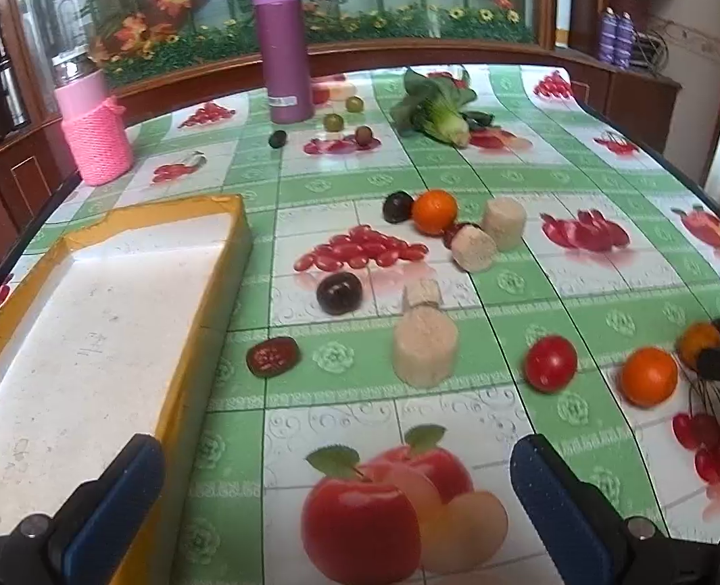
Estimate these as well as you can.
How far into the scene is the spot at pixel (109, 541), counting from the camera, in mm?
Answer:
around 65 millimeters
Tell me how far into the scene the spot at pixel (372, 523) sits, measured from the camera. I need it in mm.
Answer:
around 159 millimeters
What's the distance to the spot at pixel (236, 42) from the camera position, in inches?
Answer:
around 43.6 inches
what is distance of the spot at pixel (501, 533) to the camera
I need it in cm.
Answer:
around 15.2 centimeters
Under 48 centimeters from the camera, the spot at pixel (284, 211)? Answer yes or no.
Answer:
yes
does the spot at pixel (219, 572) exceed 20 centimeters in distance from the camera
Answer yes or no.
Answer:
no
